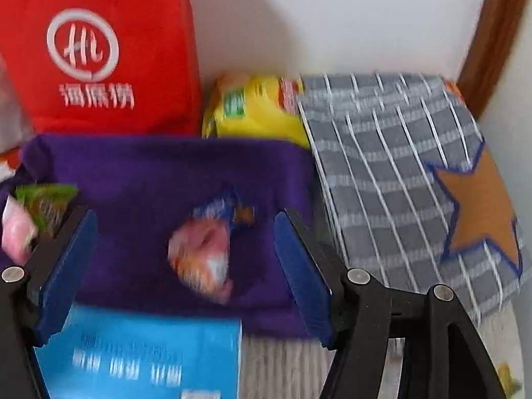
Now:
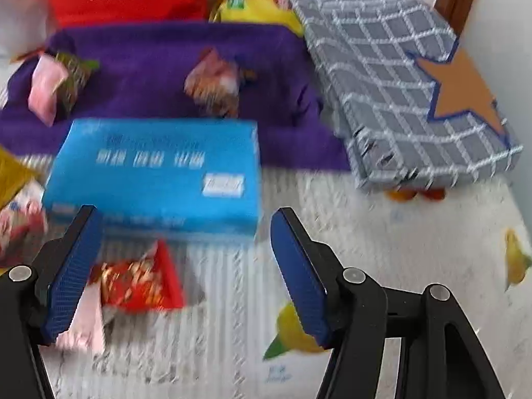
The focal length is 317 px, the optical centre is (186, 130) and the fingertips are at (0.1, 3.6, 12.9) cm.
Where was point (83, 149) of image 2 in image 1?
[58, 345]
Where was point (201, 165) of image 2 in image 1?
[179, 383]
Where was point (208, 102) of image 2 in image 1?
[192, 288]
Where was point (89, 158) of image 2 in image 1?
[64, 356]
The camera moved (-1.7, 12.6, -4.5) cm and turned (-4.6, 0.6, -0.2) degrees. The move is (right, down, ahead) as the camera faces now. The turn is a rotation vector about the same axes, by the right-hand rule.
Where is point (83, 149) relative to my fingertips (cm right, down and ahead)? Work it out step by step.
Same point in image 1: (58, 345)
Lens distortion: too large to triangulate
Estimated depth ≈ 23.4 cm
Right of the camera ≈ -7.8 cm
Down from the camera ≈ 1.4 cm
Offset = (right, down, depth) - fingertips = (-7.8, 1.4, 23.4) - (0.1, 3.6, 12.9) = (-7.9, -2.2, 10.5) cm
Would closing now pinch that exact spot? no
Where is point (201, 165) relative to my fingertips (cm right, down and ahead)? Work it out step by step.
Same point in image 1: (179, 383)
Lens distortion: too large to triangulate
Estimated depth ≈ 21.6 cm
Right of the camera = (x - centre x) * depth / focal length = (201 - 186) * 21.6 / 317 = 1.0 cm
Down from the camera = (y - centre y) * depth / focal length = (165 - 130) * 21.6 / 317 = 2.4 cm
Offset = (right, down, depth) - fingertips = (1.0, 2.4, 21.6) - (0.1, 3.6, 12.9) = (0.9, -1.2, 8.7) cm
Would closing now pinch that exact spot? no
